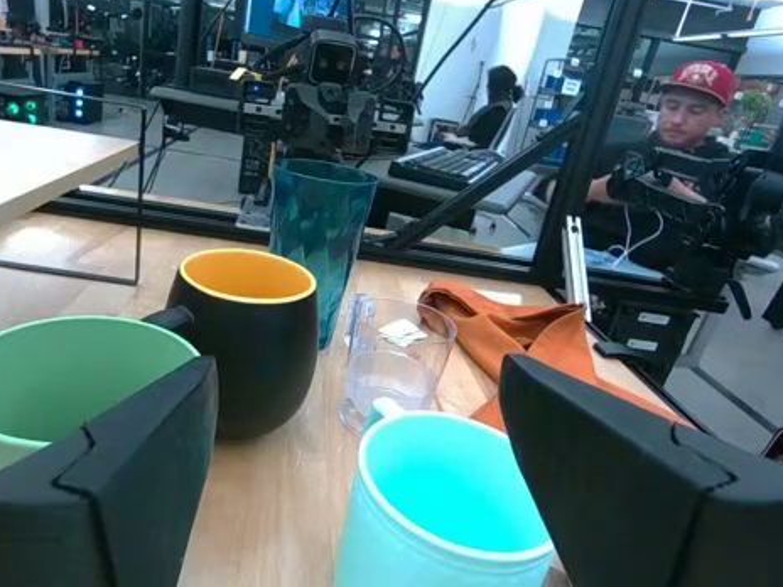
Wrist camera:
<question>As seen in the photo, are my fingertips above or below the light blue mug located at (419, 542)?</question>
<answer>above</answer>
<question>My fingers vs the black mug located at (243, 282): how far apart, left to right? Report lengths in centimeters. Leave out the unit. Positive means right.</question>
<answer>-5.9</answer>
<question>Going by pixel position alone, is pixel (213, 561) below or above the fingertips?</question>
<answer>below</answer>
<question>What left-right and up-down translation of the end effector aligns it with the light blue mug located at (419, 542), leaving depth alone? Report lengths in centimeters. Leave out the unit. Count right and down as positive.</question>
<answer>2.7, 9.3</answer>
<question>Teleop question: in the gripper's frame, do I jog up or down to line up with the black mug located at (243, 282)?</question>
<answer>down</answer>
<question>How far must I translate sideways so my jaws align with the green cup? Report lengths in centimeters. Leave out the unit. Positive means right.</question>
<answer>-11.6</answer>
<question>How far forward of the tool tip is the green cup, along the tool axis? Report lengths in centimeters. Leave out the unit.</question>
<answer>10.2</answer>
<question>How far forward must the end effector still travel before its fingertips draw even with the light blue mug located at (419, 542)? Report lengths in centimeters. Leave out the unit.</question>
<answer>5.2</answer>
